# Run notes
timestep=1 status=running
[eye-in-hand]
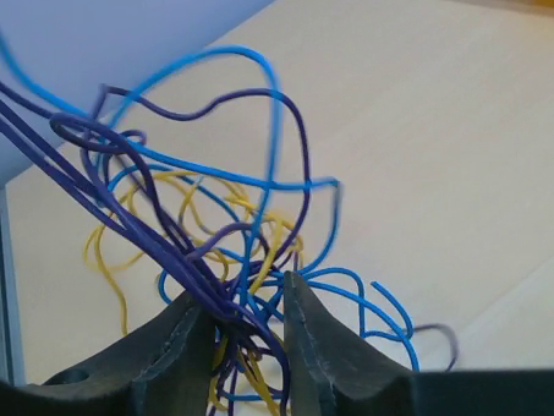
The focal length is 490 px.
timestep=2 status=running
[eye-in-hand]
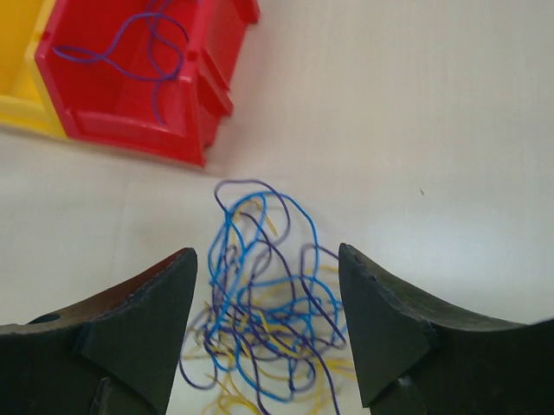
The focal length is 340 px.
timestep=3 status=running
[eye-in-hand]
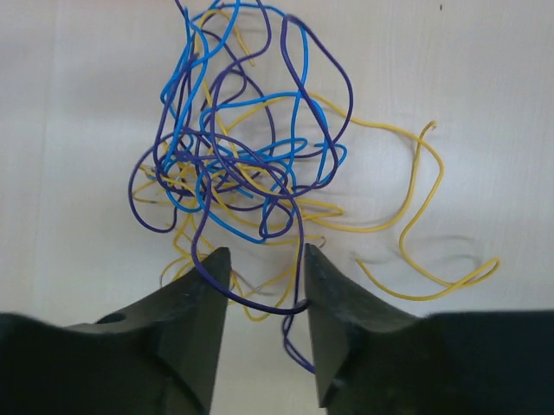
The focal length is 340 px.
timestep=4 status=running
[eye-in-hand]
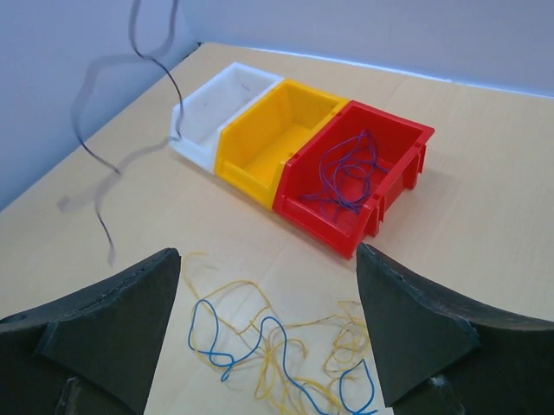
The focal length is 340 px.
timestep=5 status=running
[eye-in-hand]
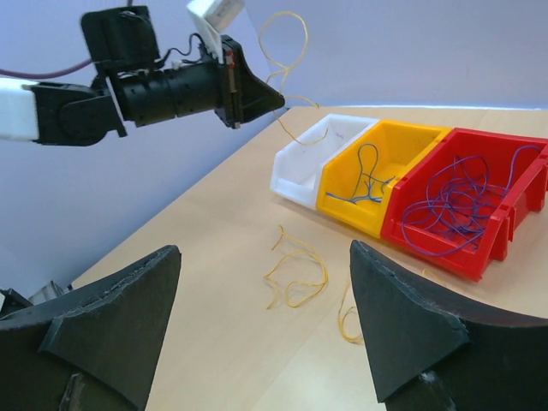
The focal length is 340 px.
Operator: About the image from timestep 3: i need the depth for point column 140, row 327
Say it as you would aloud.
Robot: Six centimetres
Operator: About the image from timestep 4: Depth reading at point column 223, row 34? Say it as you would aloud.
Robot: Eighty-one centimetres
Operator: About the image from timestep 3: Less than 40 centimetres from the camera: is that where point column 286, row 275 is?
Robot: Yes
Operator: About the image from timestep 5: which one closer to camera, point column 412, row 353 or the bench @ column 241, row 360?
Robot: Point column 412, row 353
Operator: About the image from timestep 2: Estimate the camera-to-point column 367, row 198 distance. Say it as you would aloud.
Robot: Twenty-five centimetres
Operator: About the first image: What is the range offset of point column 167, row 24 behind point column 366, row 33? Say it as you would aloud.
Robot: Fifteen centimetres
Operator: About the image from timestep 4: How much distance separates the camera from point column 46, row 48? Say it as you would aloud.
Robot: Sixty-two centimetres
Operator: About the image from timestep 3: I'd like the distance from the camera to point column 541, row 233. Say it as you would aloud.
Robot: Nineteen centimetres
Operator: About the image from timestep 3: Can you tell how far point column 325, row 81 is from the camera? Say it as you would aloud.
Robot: Twenty centimetres
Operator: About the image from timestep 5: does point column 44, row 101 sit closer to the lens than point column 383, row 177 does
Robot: Yes
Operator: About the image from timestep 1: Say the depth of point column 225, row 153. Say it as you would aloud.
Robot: Forty-six centimetres
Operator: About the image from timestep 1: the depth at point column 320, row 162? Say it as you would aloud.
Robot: Forty centimetres
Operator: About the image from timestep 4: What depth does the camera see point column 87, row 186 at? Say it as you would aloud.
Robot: Sixty centimetres
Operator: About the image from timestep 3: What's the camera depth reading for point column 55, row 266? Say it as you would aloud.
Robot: Twenty-three centimetres
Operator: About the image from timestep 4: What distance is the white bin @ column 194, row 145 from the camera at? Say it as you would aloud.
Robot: Fifty-four centimetres
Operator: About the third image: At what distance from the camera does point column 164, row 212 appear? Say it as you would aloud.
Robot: Twenty-two centimetres
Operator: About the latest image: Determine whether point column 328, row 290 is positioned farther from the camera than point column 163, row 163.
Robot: No
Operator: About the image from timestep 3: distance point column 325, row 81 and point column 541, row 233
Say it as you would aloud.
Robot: Fifteen centimetres
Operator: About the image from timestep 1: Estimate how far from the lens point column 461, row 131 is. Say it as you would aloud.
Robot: Thirty-six centimetres
